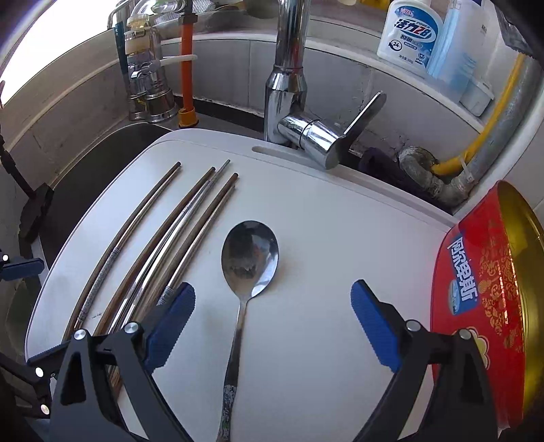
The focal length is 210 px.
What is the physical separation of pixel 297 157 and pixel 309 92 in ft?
0.498

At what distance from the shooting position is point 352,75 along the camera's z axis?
0.218 metres

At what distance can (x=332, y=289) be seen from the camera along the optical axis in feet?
0.446

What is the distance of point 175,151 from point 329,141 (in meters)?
0.166

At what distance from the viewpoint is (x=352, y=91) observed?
23.8 centimetres

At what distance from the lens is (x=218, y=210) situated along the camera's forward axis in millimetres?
163

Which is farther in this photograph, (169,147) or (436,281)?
(169,147)

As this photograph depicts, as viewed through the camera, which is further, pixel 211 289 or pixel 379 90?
pixel 379 90

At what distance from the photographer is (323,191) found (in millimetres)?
186

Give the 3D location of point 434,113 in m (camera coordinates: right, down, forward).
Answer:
(0.216, -0.152, 0.187)

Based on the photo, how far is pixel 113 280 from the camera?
12.2cm

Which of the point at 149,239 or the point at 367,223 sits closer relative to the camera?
the point at 149,239

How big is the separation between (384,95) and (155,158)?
252 mm

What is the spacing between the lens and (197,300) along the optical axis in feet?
0.408

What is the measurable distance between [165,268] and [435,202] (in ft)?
1.083

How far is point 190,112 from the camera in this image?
0.284m

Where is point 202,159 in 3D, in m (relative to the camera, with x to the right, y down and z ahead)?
(-0.076, -0.070, 0.200)

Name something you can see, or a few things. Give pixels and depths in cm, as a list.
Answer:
- chrome faucet (299, 102): 19.0 cm
- chopsticks (163, 245): 14.2 cm
- metal spoon (250, 258): 13.0 cm
